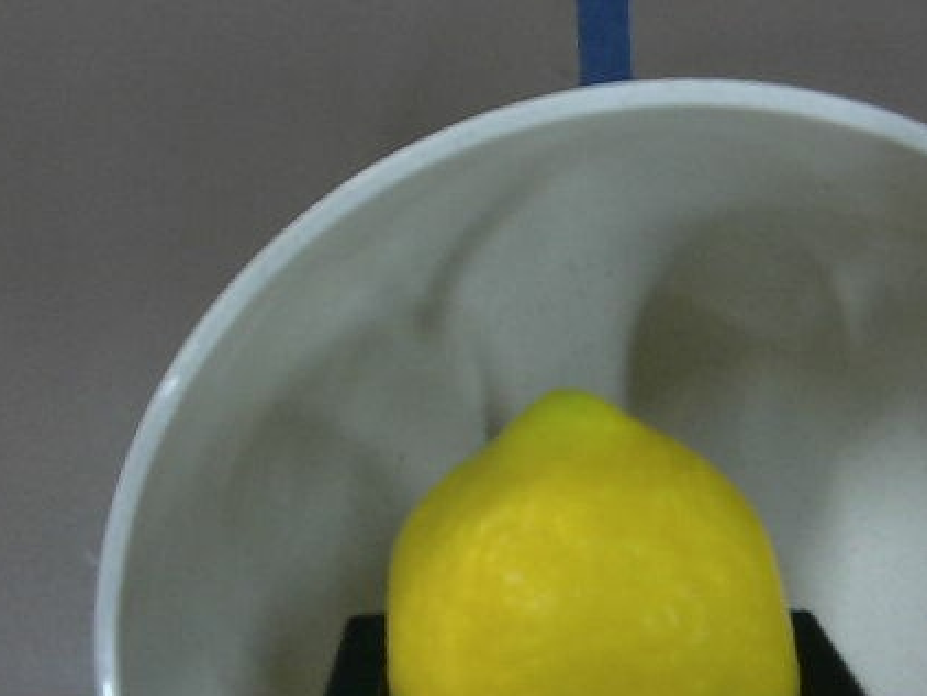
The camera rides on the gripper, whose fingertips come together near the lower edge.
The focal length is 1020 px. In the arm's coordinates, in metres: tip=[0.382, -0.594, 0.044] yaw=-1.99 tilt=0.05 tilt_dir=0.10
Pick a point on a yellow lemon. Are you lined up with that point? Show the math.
Yellow lemon: pixel (594, 655)
Spot straight below the gripper: (578, 666)
Error right in the picture ≈ 0.000 m
Error up in the picture ≈ 0.017 m
Picture right, in the arm's axes = (cos(yaw), sin(yaw)) = (cos(-1.99), sin(-1.99)) = (-0.407, -0.913)
Picture up, in the arm's axes = (-sin(yaw), cos(yaw)) = (0.913, -0.407)
Move = error right * picture right + error up * picture up = 0.000 * (-0.407, -0.913) + 0.017 * (0.913, -0.407) = (0.016, -0.007) m
Goal = tip + move = (0.382, -0.594) + (0.016, -0.007) = (0.398, -0.601) m
Length of the move = sqrt(0.016^2 + (-0.007)^2) = 0.017 m
Lined up (within 0.02 m)? 0.017 < 0.02, so yes
